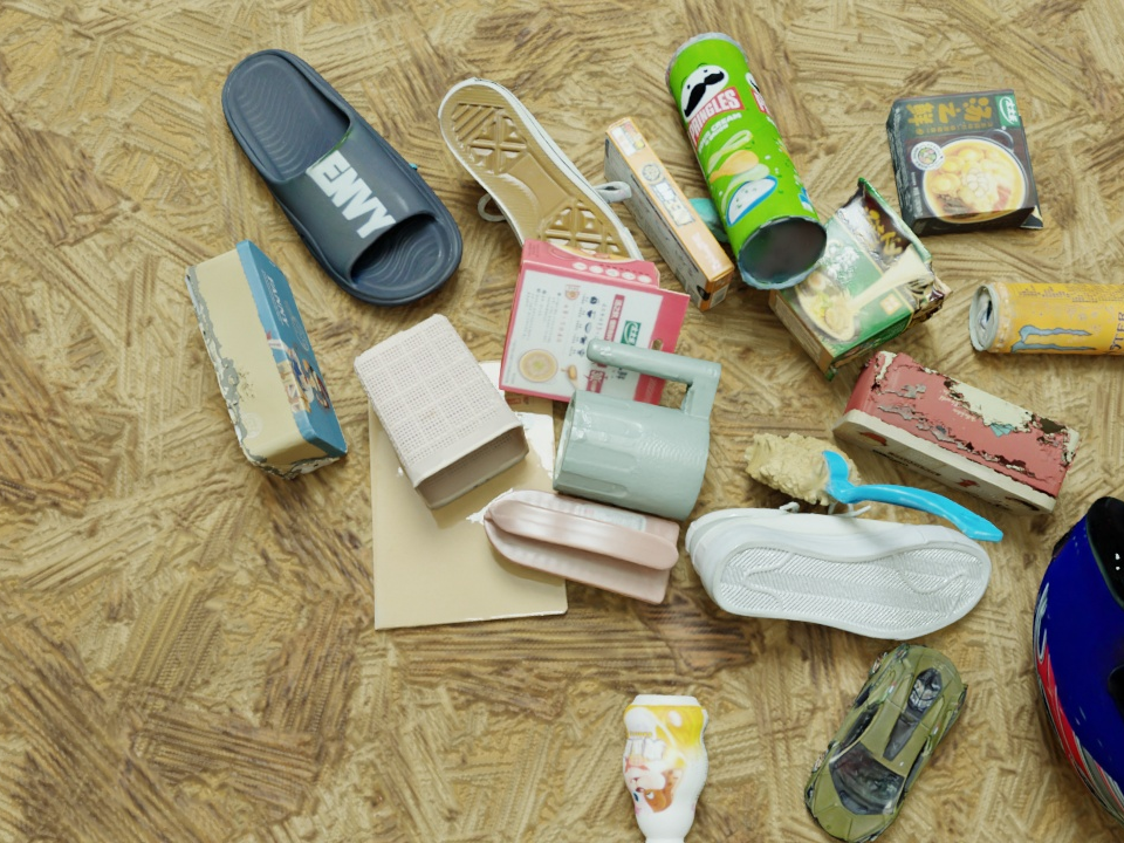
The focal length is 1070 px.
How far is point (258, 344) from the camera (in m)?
0.790
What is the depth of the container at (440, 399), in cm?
80.9
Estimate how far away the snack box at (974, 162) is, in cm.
92.1
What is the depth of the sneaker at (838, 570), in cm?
81.9
